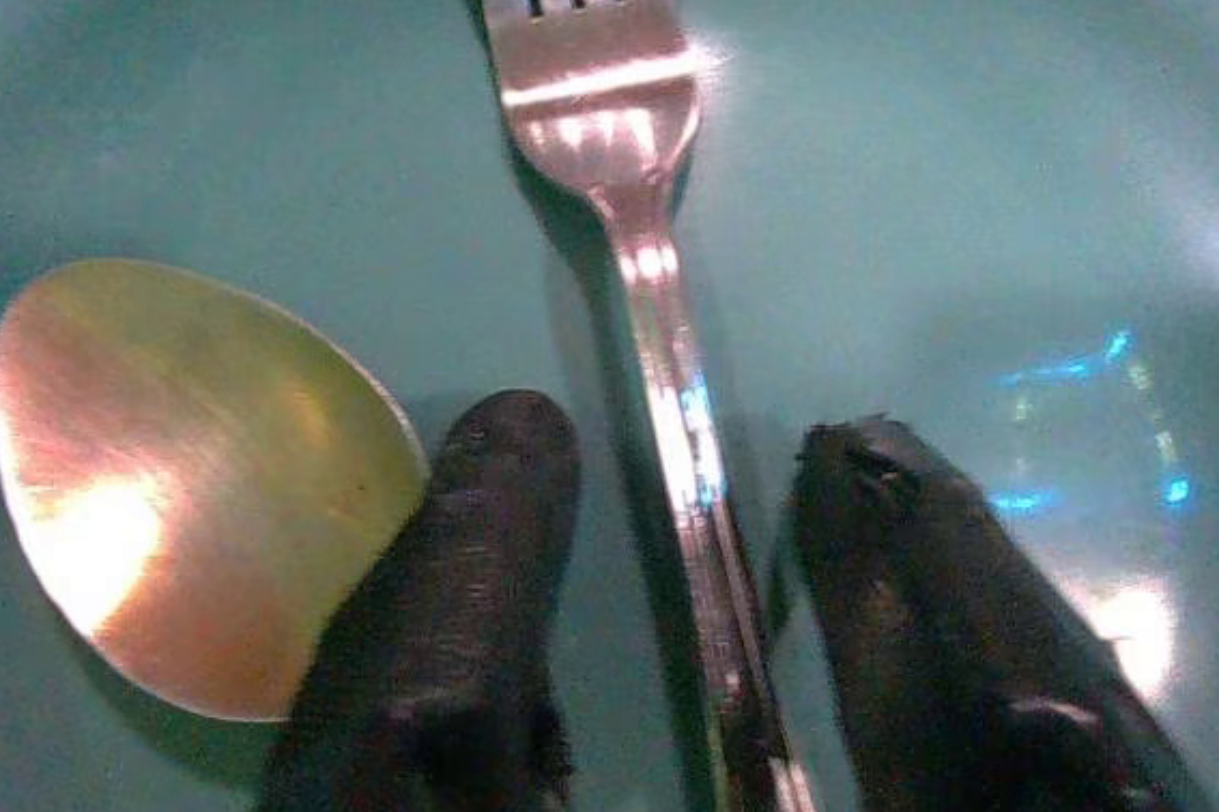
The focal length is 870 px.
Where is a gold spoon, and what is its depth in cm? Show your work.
Location: (177, 477)
Opposite edges: (73, 626), (273, 305)
Span in pixels = √((273 − 73)² + (626 − 305)²) = 378 px
Real span ≈ 3.9 cm
Depth = focal length × real span / span in pixels = 870 × 3.9 / 378 = 9.0 cm
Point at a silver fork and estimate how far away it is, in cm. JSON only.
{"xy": [626, 200], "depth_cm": 10.1}
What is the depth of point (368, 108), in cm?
11.7
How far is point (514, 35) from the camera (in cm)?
10.6
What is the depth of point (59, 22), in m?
0.103
